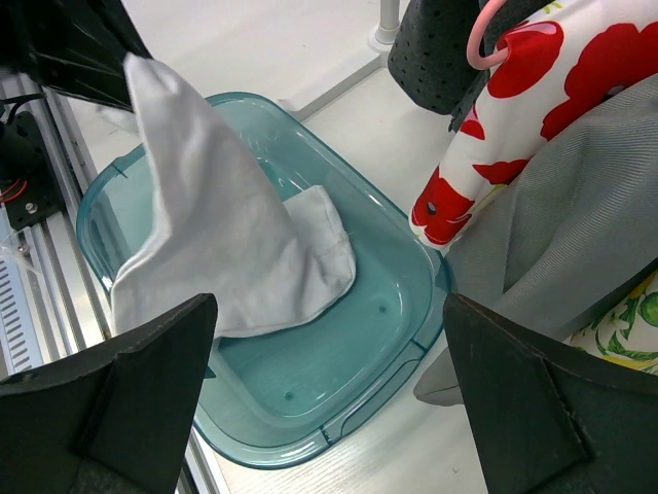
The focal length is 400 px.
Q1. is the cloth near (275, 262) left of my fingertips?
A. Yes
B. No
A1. A

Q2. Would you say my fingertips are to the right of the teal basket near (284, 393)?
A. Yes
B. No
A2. A

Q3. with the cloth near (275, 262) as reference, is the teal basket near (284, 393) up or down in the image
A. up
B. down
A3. B

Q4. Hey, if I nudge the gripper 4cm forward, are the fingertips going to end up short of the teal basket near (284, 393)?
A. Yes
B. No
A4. A

